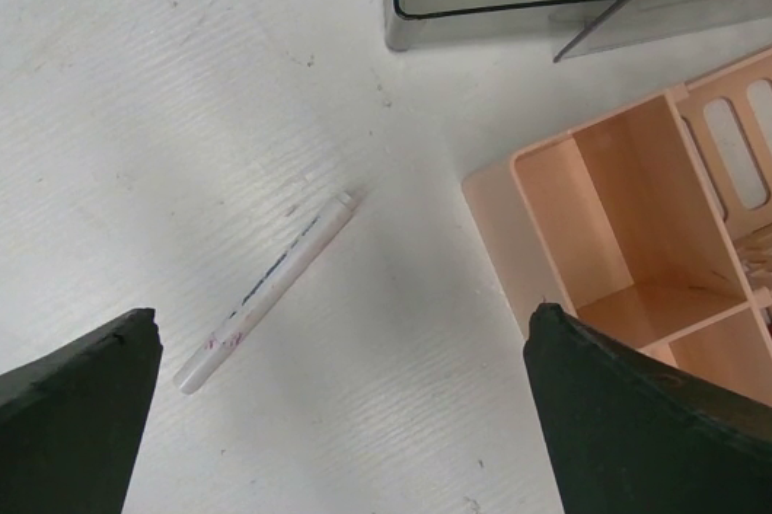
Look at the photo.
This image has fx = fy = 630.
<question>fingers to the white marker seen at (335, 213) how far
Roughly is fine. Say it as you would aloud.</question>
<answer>Sixteen centimetres</answer>
